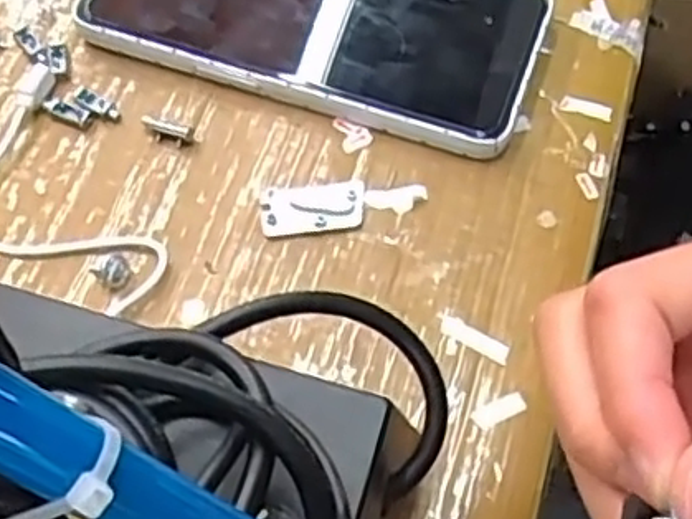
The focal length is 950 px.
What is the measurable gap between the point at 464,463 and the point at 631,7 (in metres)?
0.20

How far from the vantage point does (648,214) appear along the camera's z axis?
881mm

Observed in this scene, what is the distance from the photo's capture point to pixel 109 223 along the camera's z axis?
1.042ft

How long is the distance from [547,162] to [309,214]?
85 millimetres

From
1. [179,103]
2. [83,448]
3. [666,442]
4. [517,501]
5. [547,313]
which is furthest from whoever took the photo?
[179,103]

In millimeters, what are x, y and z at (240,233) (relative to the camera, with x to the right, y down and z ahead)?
(-35, -8, 314)

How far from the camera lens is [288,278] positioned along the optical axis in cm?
30.6

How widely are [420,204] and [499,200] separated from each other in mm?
28

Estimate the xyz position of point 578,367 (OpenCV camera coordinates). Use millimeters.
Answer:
(47, 22, 193)

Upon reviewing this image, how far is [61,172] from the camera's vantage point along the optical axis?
1.078 feet

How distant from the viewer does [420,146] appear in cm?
33.2

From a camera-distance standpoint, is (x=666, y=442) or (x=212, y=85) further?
(x=212, y=85)

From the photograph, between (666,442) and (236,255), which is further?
(236,255)

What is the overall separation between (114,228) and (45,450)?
0.18 m

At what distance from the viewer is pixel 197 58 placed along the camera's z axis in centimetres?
33.8

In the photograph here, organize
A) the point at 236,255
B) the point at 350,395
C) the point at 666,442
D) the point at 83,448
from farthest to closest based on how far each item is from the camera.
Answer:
the point at 236,255, the point at 350,395, the point at 666,442, the point at 83,448

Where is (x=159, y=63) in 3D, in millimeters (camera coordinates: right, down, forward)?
(-68, -71, 345)

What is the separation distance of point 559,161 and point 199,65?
0.433 ft

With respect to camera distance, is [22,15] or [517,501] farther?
[22,15]

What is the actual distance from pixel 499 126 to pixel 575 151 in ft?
0.10

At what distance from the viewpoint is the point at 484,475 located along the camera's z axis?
279mm

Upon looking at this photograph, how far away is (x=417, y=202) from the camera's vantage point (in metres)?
0.32

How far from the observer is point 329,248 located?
0.31m
